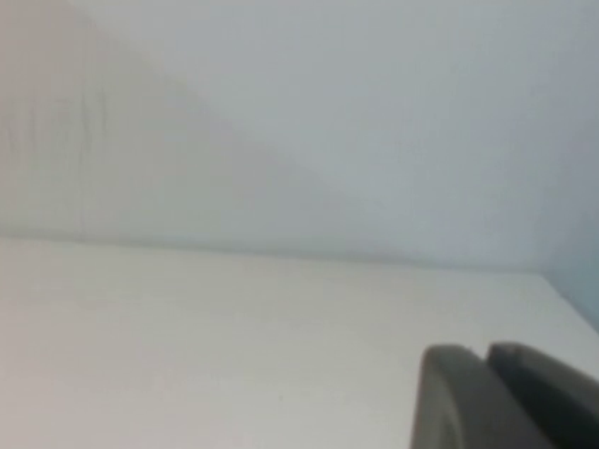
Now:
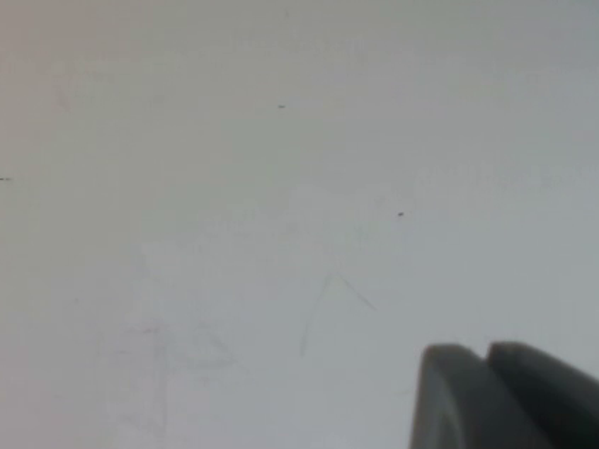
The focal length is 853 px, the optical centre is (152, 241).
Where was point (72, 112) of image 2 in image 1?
out of view
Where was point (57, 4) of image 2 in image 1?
[75, 387]
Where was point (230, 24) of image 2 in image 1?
[231, 411]
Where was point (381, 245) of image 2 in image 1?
out of view
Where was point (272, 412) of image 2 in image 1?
out of view
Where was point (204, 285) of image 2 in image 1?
out of view
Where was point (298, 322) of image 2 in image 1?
out of view
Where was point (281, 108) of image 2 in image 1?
out of view
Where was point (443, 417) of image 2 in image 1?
on the gripper
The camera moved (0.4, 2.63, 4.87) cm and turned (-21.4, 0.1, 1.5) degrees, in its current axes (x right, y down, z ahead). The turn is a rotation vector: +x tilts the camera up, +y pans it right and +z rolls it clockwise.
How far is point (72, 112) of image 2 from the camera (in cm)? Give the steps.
In image 1: out of view, so can't triangulate
Estimated depth ≈ 41.8 cm
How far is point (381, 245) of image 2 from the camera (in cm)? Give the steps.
In image 1: out of view, so can't triangulate
Estimated depth ≈ 34.8 cm
